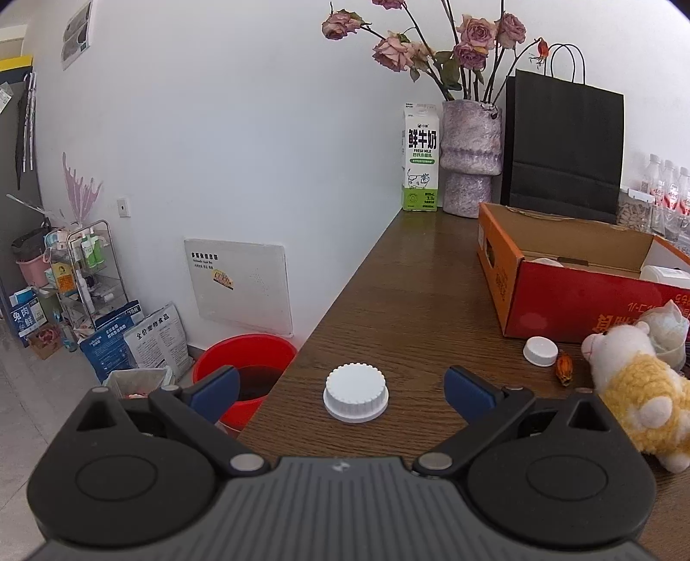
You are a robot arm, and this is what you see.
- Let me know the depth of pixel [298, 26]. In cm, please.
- Somewhere near 61.9 centimeters.
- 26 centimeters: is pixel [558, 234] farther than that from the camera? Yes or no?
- yes
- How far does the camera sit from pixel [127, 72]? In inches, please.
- Its depth is about 32.2 inches.
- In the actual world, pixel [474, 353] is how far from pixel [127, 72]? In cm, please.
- About 141.2 centimeters, straight-line.
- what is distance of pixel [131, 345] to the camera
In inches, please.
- Maybe 39.3 inches.
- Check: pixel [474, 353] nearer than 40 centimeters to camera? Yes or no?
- yes
